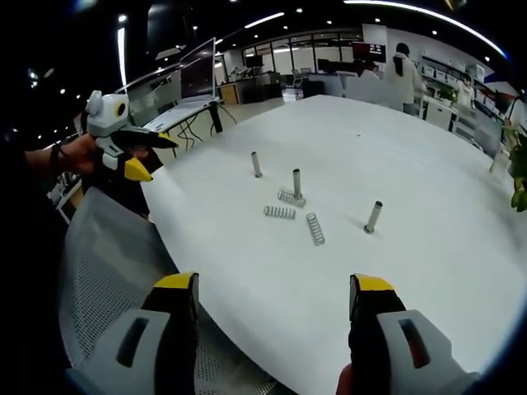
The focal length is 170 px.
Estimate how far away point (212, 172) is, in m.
0.431
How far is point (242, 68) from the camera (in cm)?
433.6
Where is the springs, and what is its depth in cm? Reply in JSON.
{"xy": [279, 212], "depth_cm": 29.5}
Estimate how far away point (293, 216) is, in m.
0.284
